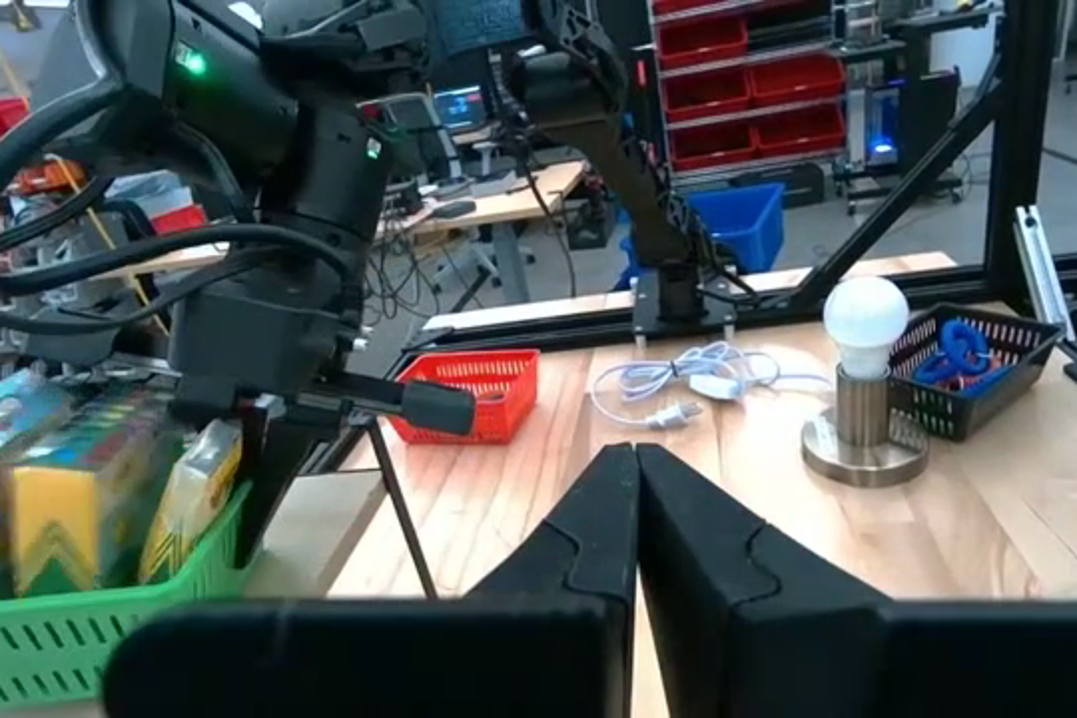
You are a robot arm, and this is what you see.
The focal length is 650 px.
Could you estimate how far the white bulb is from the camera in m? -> About 0.470 meters.
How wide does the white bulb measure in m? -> About 0.054 meters.
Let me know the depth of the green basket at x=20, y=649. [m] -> About 0.237 meters.
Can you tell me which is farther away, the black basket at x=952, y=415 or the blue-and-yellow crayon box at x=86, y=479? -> The black basket.
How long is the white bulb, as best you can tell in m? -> About 0.076 meters.
